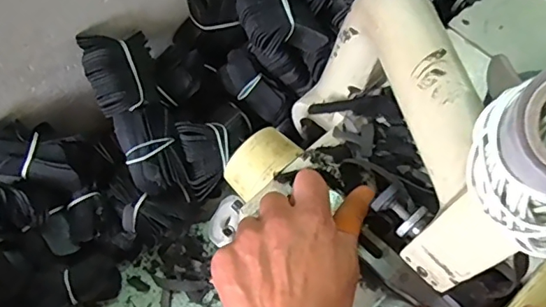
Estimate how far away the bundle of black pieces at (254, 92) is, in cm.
52.4
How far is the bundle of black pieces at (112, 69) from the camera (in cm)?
46.2
